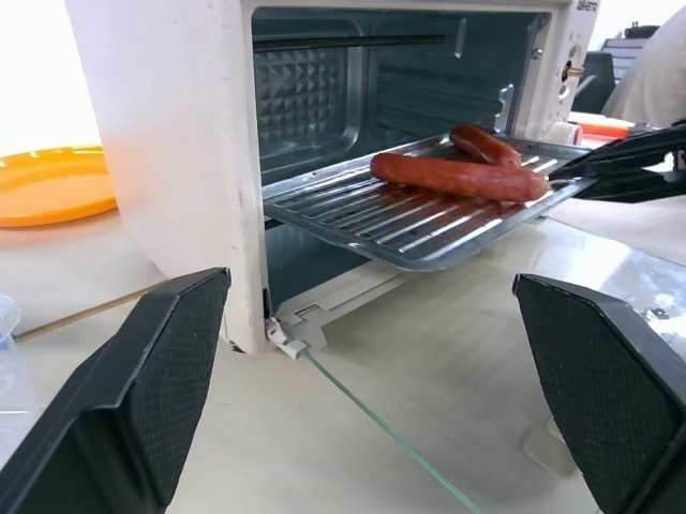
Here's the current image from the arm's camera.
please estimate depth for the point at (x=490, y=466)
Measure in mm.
209 millimeters from the camera.
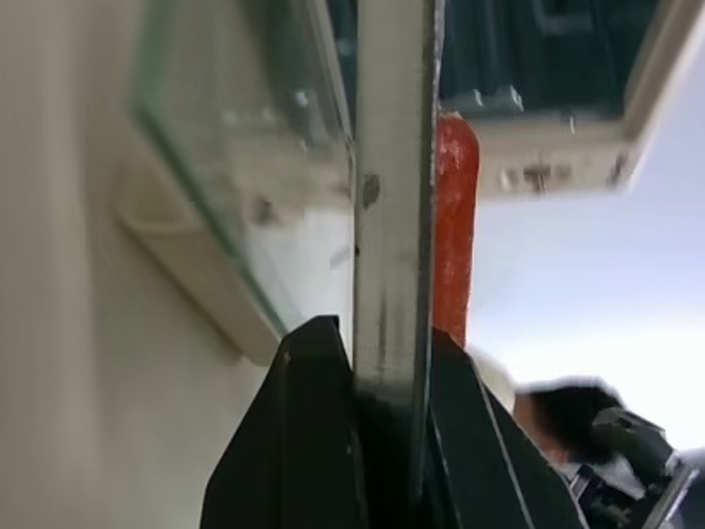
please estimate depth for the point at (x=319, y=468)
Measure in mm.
61 millimeters from the camera.
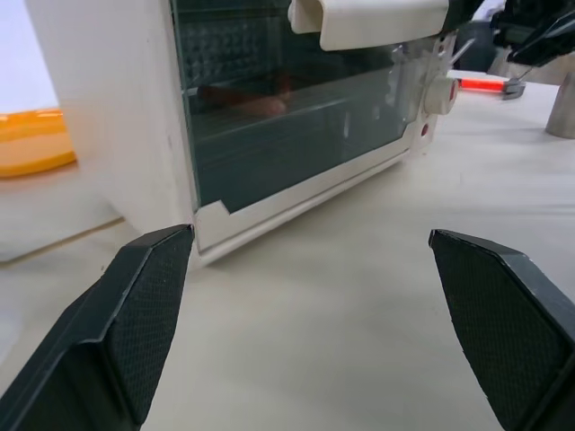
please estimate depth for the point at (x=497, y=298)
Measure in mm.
73 millimeters from the camera.
